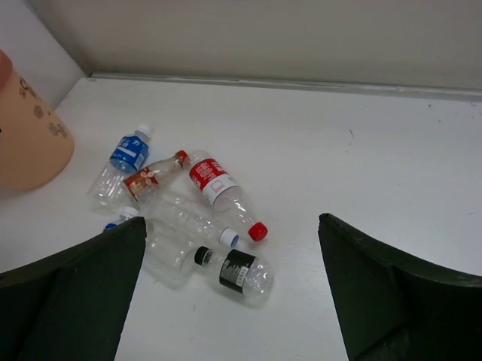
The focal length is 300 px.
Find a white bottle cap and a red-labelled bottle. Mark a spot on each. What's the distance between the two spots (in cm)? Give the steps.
White bottle cap: at (230, 238), depth ≈ 50.5 cm
Red-labelled bottle: at (216, 184), depth ≈ 54.6 cm
Gap across the image ≈ 9.5 cm
Depth gap = 54.6 - 50.5 = 4.1 cm
Total distance = sqrt(gap across the image^2 + depth gap^2) = sqrt(9.5^2 + 4.1^2) = 10.3 cm
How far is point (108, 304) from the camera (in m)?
0.106
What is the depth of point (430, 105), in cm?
62.5
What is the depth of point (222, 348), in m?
0.455
